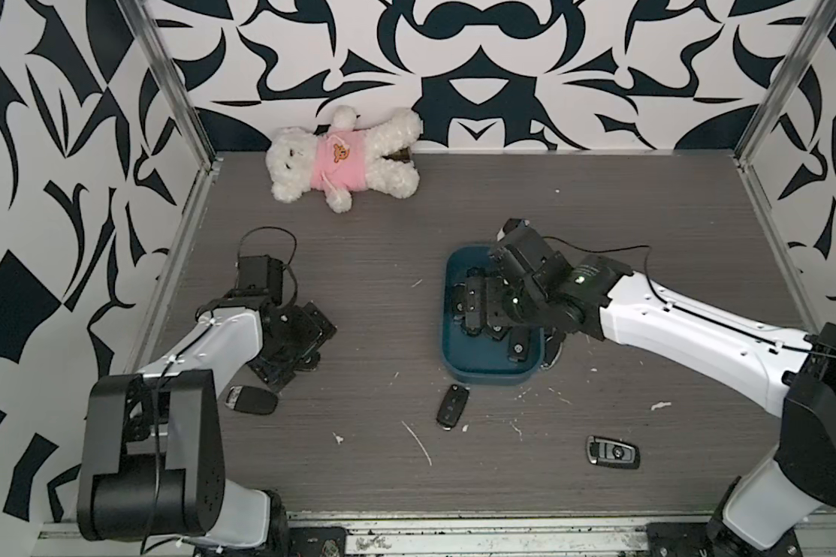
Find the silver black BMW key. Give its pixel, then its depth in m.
(610, 453), 0.828 m
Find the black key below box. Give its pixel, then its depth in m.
(453, 402), 0.873 m
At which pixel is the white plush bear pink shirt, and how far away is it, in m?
(339, 161), 1.102 m
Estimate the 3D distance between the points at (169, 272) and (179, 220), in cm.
13.3
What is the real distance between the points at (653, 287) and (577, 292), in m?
0.074
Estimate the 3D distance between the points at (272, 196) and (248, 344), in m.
0.548
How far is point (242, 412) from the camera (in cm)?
86.7
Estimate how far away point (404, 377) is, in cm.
91.3
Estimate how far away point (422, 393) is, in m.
0.893
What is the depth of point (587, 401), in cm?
89.4
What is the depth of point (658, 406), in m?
0.886
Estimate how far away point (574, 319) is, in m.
0.588
